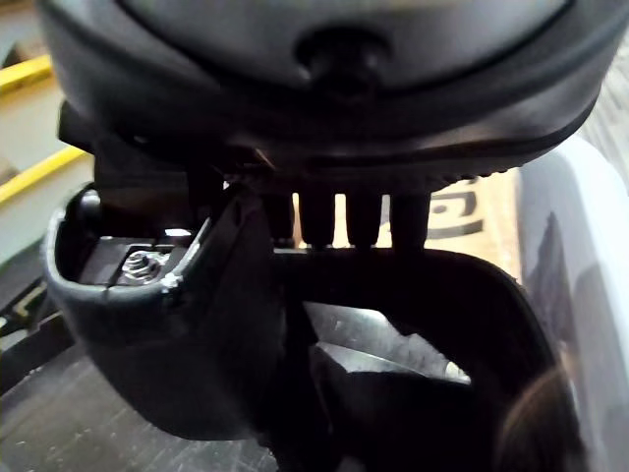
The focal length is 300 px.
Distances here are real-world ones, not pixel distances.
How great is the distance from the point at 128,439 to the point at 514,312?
15.8cm

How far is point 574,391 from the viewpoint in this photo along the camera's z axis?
0.286 feet

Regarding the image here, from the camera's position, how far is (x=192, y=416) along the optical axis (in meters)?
0.072

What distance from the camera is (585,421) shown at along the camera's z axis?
0.083m

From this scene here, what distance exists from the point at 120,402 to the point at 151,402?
10.1cm

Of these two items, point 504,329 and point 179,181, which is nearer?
point 179,181

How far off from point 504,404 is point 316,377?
0.052 m

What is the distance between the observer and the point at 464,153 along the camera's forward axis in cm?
6.6

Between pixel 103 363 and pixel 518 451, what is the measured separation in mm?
97

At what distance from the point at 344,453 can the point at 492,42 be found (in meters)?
0.098

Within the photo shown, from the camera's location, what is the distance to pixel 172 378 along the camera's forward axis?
0.209 feet

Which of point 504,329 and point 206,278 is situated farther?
point 504,329

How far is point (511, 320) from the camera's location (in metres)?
0.087

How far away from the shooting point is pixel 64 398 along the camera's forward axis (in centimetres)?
15.0

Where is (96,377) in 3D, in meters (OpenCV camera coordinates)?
(-0.116, 0.071, 0.154)

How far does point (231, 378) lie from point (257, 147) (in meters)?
0.053

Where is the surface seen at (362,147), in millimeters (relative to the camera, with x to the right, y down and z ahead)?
(9, -19, 62)

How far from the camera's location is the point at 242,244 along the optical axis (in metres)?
0.070

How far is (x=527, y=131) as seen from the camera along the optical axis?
0.199ft

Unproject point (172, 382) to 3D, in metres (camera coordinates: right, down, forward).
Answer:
(-0.032, 0.031, 0.064)
